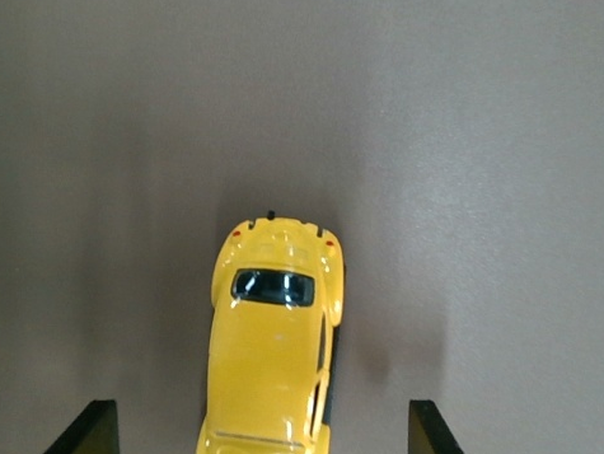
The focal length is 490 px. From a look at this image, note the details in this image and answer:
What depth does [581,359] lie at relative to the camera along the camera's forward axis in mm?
183

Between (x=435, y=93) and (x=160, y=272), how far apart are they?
0.12 metres

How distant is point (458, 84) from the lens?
178mm

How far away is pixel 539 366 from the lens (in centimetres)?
18.4

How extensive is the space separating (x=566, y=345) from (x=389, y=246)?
0.246 feet

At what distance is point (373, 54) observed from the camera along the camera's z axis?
0.588ft

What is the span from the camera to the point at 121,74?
0.606ft

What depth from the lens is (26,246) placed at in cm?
19.2

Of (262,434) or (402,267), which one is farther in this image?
(402,267)

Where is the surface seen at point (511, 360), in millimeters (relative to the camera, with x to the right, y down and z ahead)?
(78, 50, 185)

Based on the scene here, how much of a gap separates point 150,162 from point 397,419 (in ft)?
0.45

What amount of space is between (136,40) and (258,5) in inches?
1.88

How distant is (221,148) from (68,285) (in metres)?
0.08

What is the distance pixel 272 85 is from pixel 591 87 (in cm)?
11.5

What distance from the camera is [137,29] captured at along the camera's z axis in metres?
0.18

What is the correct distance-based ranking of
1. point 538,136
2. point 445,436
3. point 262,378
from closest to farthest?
point 445,436 < point 262,378 < point 538,136

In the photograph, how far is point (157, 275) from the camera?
190mm

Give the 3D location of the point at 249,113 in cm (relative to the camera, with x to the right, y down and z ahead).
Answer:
(-2.0, -4.2, 18.3)

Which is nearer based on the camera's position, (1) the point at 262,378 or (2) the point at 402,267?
(1) the point at 262,378

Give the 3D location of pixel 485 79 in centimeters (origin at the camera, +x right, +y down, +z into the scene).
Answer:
(6.6, -5.3, 17.8)

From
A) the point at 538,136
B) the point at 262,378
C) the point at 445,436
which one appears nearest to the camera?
the point at 445,436

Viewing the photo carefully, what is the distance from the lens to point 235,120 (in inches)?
7.23
